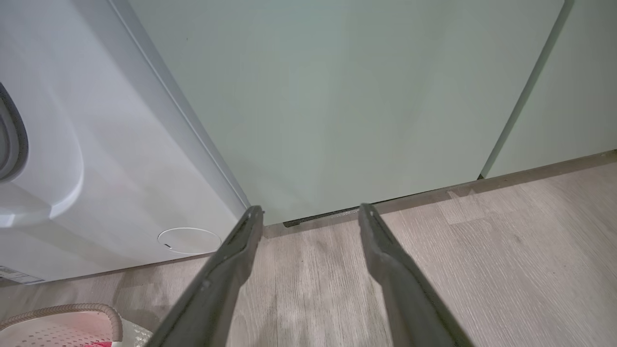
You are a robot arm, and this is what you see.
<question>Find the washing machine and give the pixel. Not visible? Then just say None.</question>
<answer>(72, 159)</answer>
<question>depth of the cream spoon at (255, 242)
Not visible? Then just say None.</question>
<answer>None</answer>
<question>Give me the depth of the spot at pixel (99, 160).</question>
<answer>0.276 m.</answer>
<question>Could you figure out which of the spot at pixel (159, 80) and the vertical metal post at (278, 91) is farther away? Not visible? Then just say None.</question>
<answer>None</answer>
